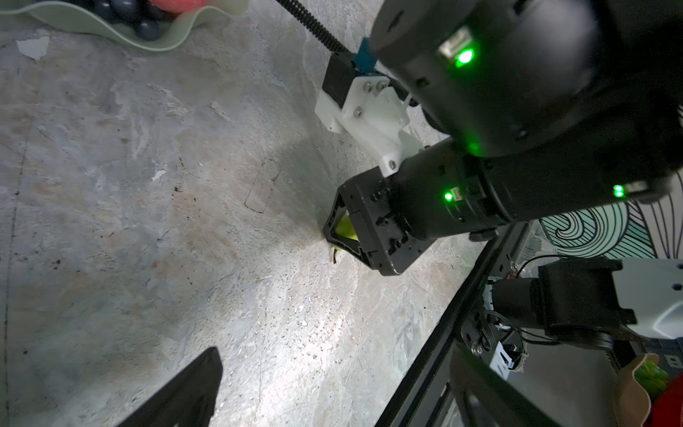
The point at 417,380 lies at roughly 10.6 inches from the camera.
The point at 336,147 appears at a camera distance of 11.5 inches.
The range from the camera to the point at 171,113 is 8.1 inches.
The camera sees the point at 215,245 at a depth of 7.9 inches.
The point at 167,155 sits 7.8 inches from the camera.
